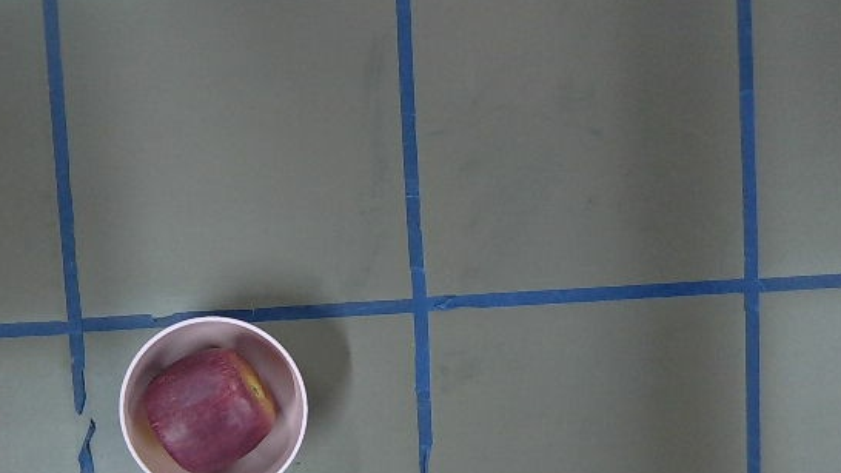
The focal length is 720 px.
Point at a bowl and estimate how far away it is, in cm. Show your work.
Position in the image: (254, 472)
Edge pixels: (119, 409), (307, 409)
Span in the image = 307 - 119 = 188 px
Real span ~ 11.8 cm
Distance from the camera = focal length * real span / span in the image = 720 * 11.8 / 188 = 45.2 cm
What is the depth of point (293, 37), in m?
0.491
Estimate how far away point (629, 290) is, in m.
0.505
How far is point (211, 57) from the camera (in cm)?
49.2
